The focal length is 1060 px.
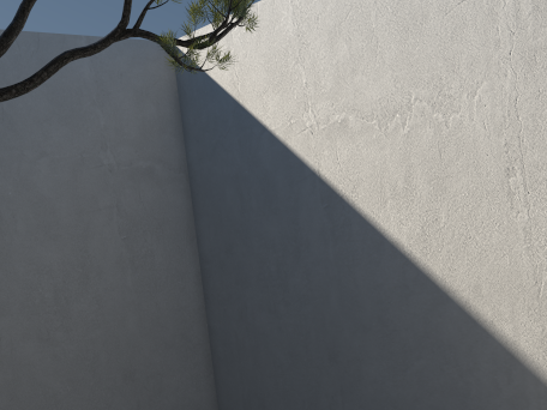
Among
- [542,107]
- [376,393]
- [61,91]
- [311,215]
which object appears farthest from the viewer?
[61,91]

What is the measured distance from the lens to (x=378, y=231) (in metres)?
5.72

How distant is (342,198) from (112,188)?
1.62 meters

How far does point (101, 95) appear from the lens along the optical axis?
269 inches

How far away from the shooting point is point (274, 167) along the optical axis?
21.0 ft

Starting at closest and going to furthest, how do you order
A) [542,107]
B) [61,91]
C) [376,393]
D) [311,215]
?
[542,107] < [376,393] < [311,215] < [61,91]

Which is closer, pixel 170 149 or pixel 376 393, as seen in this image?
pixel 376 393

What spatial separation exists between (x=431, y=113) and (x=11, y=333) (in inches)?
108

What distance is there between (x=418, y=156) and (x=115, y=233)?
86.3 inches

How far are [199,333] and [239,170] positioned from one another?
1140 millimetres

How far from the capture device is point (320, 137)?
606cm

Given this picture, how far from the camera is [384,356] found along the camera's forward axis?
5722mm

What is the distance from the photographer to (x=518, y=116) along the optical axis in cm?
494

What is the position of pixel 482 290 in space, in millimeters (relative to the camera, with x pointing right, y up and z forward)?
(1028, -416, 5148)

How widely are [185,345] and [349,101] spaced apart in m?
2.08

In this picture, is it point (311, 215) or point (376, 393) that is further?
point (311, 215)

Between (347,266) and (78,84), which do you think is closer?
(347,266)

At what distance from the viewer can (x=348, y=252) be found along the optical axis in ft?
19.4

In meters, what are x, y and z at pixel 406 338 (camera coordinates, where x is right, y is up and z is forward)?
(0.70, -0.71, 5.58)

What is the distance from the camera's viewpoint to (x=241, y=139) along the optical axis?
21.8 feet

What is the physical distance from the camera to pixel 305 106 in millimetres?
6163

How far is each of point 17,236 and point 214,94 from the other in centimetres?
151

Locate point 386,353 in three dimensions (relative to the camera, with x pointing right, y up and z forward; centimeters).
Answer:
(61, -80, 571)
